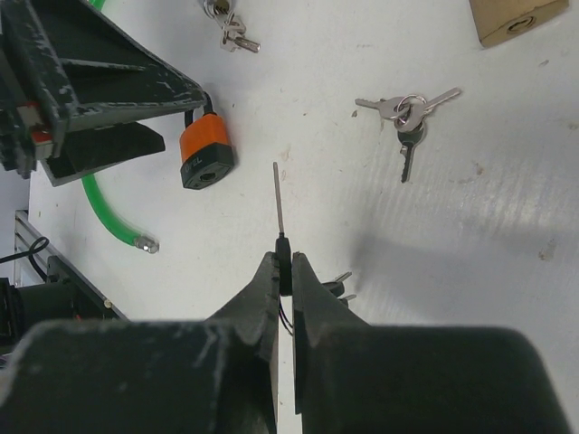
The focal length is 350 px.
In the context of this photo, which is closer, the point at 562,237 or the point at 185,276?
the point at 562,237

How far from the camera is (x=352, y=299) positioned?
0.199 m

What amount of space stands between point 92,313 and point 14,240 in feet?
1.288

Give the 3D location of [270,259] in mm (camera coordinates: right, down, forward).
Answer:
(-7, 15, 132)

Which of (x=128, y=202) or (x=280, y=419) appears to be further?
(x=128, y=202)

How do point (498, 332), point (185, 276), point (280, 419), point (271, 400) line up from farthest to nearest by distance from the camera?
point (185, 276) > point (280, 419) > point (271, 400) > point (498, 332)

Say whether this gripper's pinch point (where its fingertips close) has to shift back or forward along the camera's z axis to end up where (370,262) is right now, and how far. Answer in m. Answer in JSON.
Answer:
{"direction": "forward", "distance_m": 0.042}

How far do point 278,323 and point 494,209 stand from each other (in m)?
0.122

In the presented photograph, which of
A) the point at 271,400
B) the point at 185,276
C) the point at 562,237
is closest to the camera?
the point at 271,400

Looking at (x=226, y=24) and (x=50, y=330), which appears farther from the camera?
(x=226, y=24)

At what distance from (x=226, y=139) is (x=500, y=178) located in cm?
17.6

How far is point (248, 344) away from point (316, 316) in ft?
0.134

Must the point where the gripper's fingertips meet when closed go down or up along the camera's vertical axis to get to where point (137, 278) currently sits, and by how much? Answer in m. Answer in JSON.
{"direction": "down", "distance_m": 0.043}

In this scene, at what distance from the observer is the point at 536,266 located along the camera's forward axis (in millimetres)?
143

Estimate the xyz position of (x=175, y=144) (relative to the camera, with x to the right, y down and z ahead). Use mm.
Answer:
(-100, -66, 306)

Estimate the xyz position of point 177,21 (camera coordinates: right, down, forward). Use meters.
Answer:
(-0.097, -0.171, 0.301)

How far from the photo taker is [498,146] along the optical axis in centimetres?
15.1

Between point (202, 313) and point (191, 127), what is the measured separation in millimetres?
148

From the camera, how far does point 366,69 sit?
0.190 metres

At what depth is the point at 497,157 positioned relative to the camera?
151 millimetres

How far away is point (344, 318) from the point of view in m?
0.081

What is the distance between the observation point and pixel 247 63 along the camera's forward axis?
9.76 inches

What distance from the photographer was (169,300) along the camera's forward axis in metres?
0.318

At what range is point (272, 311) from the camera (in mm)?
87

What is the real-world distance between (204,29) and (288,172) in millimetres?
147

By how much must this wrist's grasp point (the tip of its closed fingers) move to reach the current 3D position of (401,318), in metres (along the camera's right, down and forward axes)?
(0.058, 0.033, 0.031)

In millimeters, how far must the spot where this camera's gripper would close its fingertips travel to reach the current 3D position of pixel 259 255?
98
